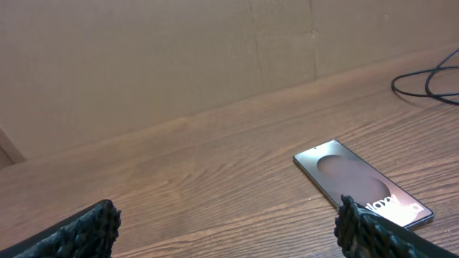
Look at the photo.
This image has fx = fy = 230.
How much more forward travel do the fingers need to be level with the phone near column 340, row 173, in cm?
18.5
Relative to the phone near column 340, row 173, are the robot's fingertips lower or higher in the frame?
lower
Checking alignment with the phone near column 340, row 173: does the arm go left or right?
right
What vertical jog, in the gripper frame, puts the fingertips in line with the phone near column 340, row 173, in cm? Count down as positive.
11.8
